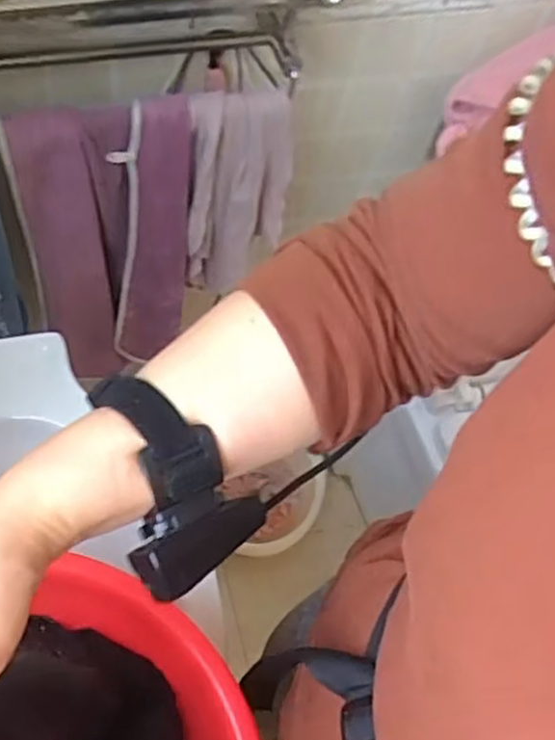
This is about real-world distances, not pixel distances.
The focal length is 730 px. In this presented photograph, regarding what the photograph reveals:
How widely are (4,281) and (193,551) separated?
0.629 m

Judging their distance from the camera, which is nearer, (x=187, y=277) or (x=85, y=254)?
(x=85, y=254)

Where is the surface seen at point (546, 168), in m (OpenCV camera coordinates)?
(0.087, -0.064, 0.290)

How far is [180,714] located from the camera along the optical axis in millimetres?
500

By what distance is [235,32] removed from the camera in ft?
2.715

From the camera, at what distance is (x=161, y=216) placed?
2.912ft

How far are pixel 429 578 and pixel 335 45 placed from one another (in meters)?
0.761

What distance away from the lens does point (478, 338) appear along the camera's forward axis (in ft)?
1.150

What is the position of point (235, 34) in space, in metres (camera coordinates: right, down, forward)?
(-0.055, -0.333, 0.830)

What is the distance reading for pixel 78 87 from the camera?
85.3 centimetres

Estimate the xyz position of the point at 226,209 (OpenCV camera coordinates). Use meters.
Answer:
(-0.069, -0.181, 0.918)

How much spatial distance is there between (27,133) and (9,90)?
0.096 meters

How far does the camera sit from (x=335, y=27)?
0.917m

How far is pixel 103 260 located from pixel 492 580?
688 mm

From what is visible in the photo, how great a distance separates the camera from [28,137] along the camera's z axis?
76.7 centimetres

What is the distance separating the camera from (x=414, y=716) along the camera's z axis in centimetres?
31.6

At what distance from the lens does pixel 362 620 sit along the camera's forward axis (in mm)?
416

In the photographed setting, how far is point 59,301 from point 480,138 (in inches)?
26.55

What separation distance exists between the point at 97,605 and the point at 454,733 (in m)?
0.309
